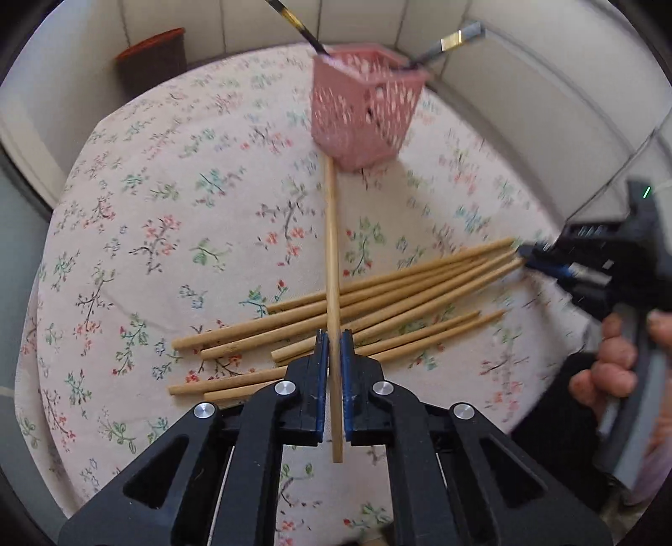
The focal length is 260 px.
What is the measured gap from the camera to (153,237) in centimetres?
18.3

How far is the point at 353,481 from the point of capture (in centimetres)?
13.1

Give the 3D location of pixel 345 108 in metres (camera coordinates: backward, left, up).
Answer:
(-0.174, -0.007, 0.131)

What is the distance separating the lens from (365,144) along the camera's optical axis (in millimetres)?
206

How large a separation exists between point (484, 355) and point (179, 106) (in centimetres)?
46.6

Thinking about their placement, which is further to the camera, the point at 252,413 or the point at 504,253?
the point at 504,253

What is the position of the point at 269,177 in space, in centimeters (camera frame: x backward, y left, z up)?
(-21.9, 6.0, 8.8)

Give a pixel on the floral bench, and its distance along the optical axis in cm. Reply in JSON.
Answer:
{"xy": [167, 201], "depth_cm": 19.9}

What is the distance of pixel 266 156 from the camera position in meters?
0.231

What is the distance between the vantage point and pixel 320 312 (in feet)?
0.571

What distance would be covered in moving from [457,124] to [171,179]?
37.5 cm

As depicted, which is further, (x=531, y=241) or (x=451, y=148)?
(x=451, y=148)

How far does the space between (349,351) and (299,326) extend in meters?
0.069

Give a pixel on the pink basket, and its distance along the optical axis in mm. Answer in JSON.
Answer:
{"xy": [363, 107], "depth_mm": 161}

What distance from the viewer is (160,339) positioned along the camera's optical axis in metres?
0.153

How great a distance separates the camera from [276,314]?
0.553 ft

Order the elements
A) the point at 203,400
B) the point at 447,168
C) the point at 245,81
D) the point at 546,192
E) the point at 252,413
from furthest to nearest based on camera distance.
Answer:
the point at 546,192 > the point at 245,81 > the point at 447,168 > the point at 203,400 > the point at 252,413

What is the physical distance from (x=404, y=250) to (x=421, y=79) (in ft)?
0.482

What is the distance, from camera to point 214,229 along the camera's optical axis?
0.193 meters
